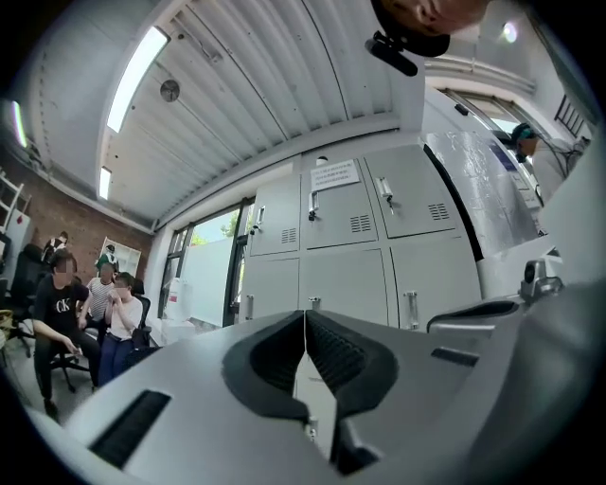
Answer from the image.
The point at column 276, row 296 is how far from the camera, in metres? Round it.
0.5
Guess how far the point at column 186, row 312 is from the lens. Answer in metres. Round it.
1.1
So how far away from us is the point at column 236, row 157 in this picture, in metres? Round it.
1.7
Say the depth of the point at column 383, row 305. Answer in metres. Round it.
0.4
Report the point-to-point distance between the point at column 383, row 305 and the point at column 178, row 247. Answer in metres. Round it.
3.9
